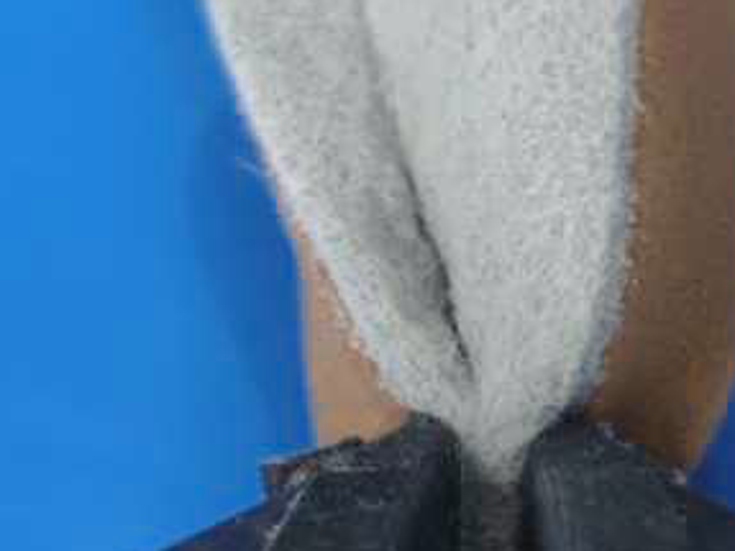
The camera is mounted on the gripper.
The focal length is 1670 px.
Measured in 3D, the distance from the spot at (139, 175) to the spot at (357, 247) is 0.05 m.
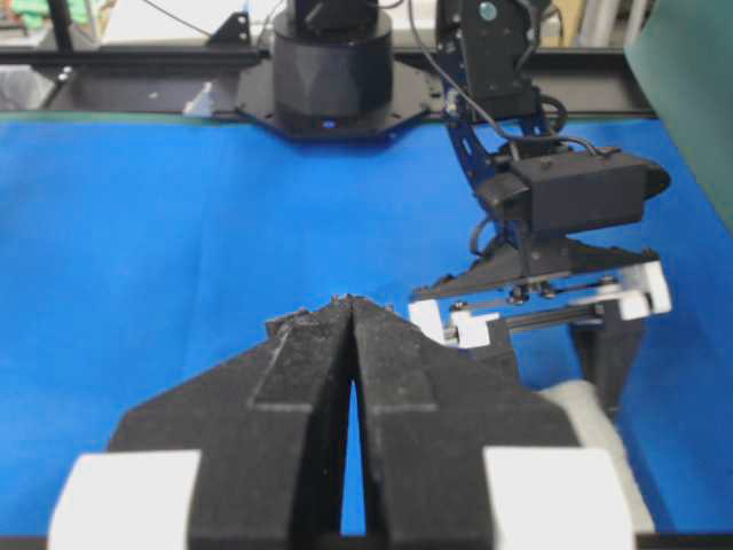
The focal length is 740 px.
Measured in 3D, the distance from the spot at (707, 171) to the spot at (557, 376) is 0.31 m.
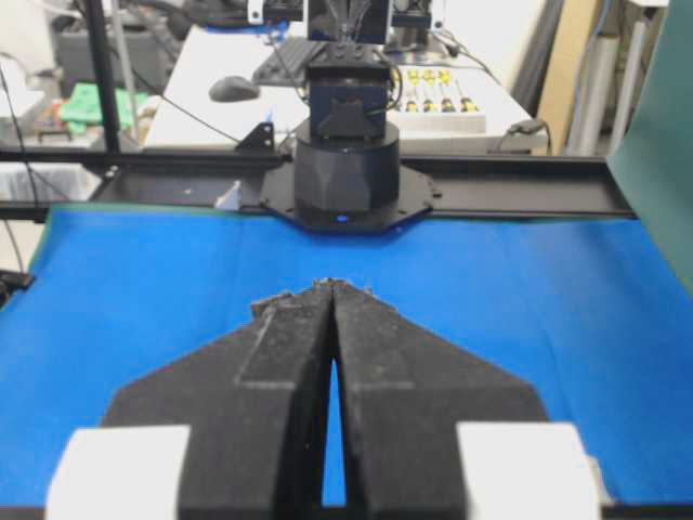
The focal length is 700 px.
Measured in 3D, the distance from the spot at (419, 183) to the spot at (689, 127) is 0.31 m.
